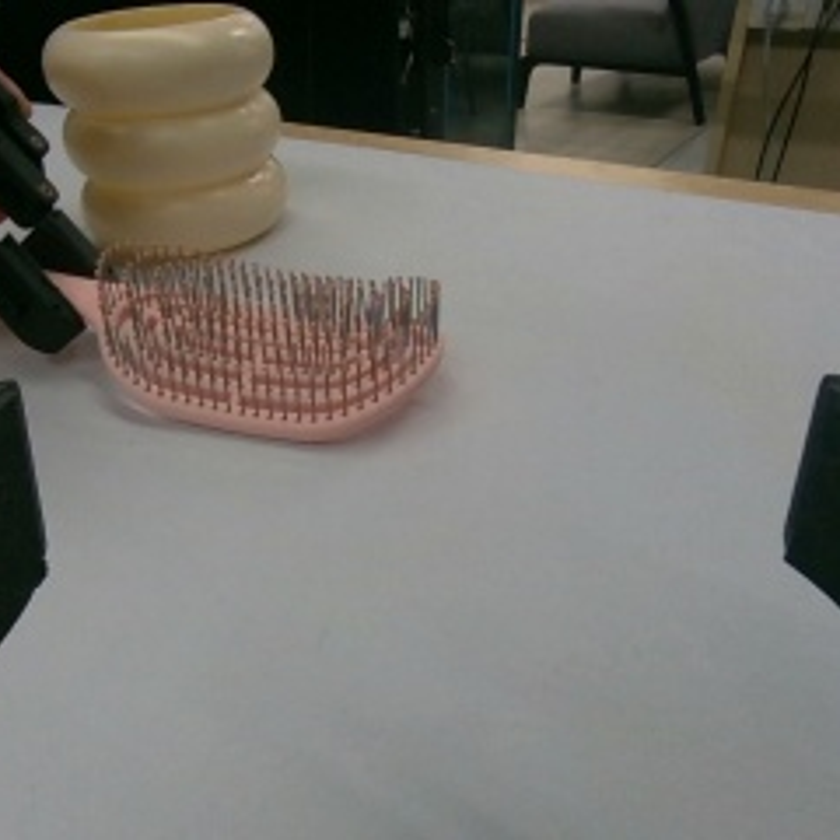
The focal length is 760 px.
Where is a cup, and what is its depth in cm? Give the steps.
Location: (169, 120)
Opposite edges: (64, 140), (277, 119)
Apparent size = √((277 − 64)² + (140 − 119)²) = 214 px
Actual size ≈ 9.7 cm
Distance from the camera = focal length × actual size / apparent size = 760 × 9.7 / 214 = 34.4 cm
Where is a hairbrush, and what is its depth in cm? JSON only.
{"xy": [267, 351], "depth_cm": 24.5}
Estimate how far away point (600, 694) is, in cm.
15.7
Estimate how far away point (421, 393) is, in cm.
25.6
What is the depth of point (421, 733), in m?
0.153
